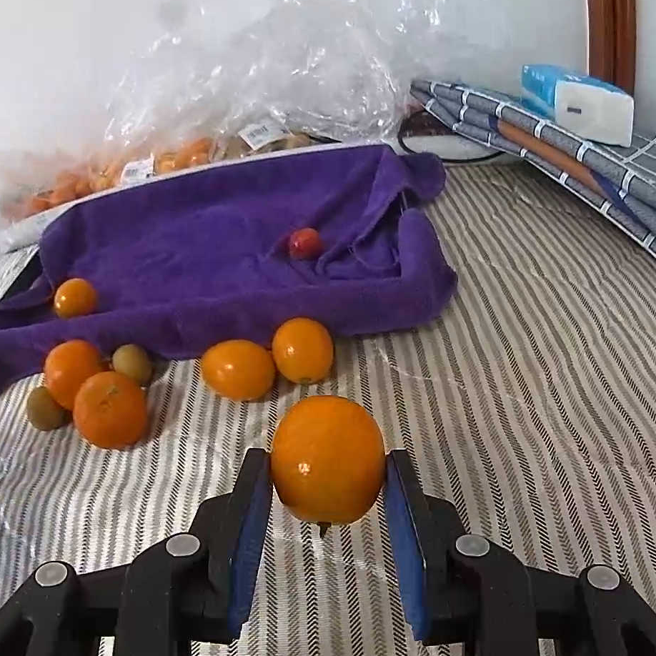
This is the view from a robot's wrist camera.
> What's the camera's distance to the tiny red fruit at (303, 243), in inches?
Roughly 11.3 in from the viewpoint.
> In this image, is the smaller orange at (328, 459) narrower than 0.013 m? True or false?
false
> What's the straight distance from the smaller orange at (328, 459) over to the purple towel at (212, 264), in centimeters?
Roughly 24.4 cm.
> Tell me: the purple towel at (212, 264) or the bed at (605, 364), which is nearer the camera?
The bed is closest.
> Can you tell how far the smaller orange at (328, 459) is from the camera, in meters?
I'd estimate 0.106 m.
